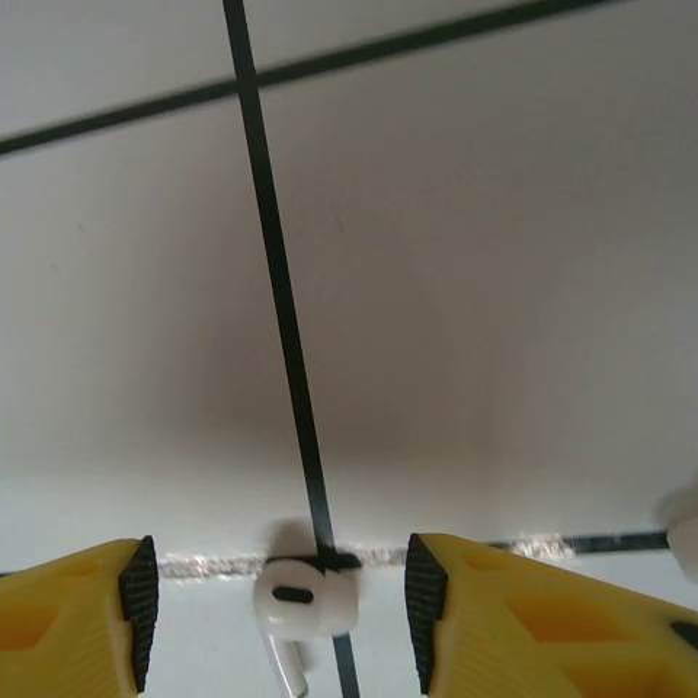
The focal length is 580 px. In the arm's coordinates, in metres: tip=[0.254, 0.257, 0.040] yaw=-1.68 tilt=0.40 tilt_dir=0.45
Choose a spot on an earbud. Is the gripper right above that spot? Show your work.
Earbud: at (303, 599)
Where the gripper would land: (310, 498)
Error right in the image ≈ 0.000 m
Error up in the image ≈ -0.017 m
Image right, in the arm's axes = (cos(yaw), sin(yaw)) = (cos(-1.68), sin(-1.68)) = (-0.109, -0.994)
Image up, in the arm's axes = (-sin(yaw), cos(yaw)) = (0.994, -0.109)
Move = error right * image right + error up * image up = 0.000 * (-0.109, -0.994) + (-0.017) * (0.994, -0.109) = (-0.017, 0.002) m
New position = tip + move = (0.254, 0.257) + (-0.017, 0.002) = (0.237, 0.259) m
Length of the move = sqrt((-0.017)^2 + 0.002^2) = 0.017 m
Lined up (within 0.02 m)? 0.017 < 0.02, so yes
